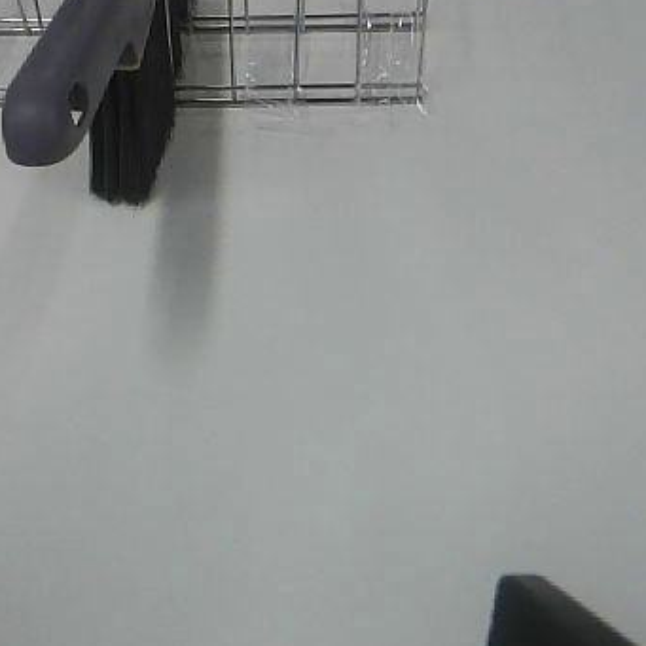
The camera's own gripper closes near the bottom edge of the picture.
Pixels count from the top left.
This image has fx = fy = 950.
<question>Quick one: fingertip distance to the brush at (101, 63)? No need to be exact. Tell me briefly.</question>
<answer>32 centimeters from the fingertips.</answer>
